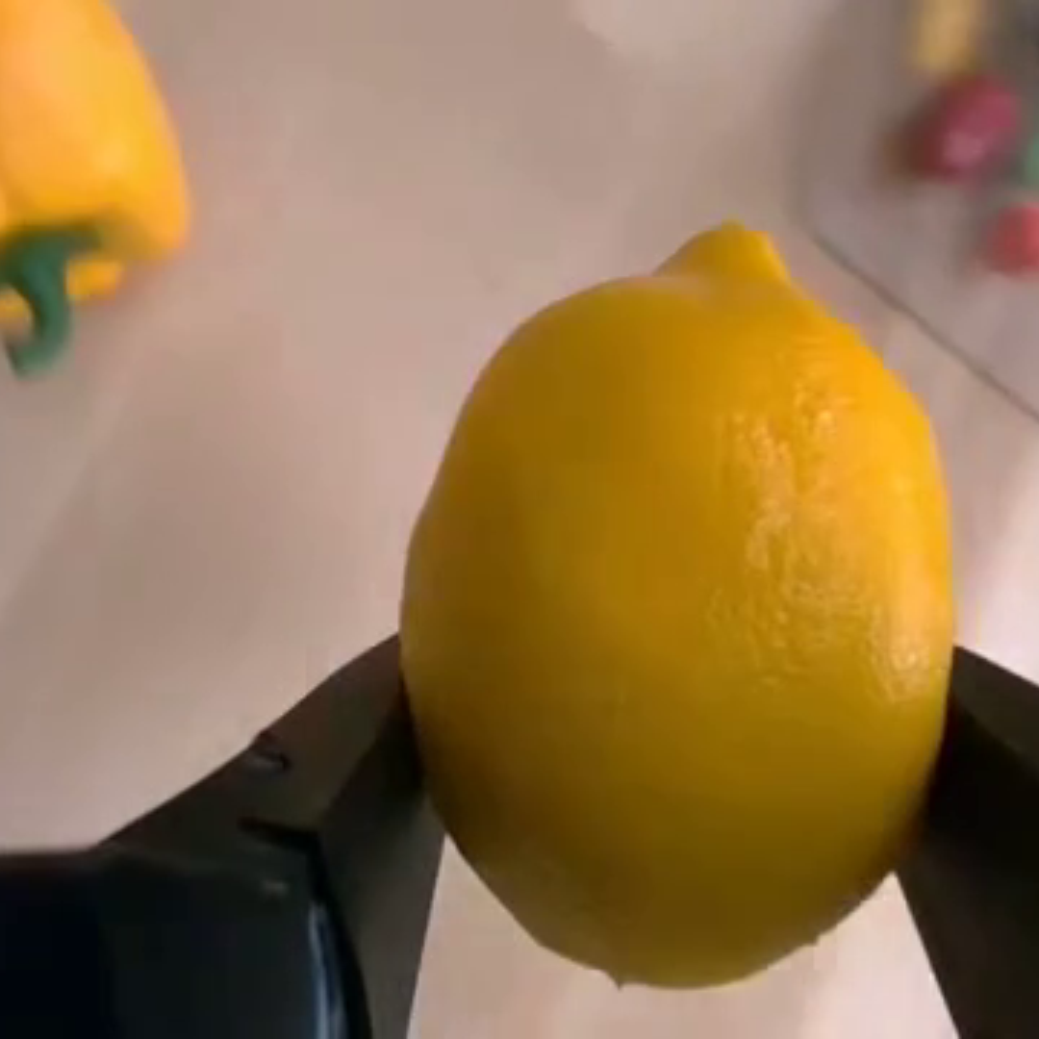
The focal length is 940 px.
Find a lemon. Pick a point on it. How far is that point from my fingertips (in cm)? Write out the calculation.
Where the fingertips would meet: at (644, 683), depth ≈ 10.9 cm
Lemon: at (676, 610), depth ≈ 7.1 cm
Ahead = object depth − fingertip depth = 7.1 − 10.9 = -3.8 cm
Right of the fingertips ≈ -0.1 cm
Down from the fingertips ≈ -1.2 cm
Total distance = √(ahead² + right² + down²) = √((-3.8)² + (-0.1)² + (-1.2)²) = 4.0 cm
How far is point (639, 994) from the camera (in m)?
0.288
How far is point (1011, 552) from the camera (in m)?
0.348
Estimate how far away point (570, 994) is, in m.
0.279
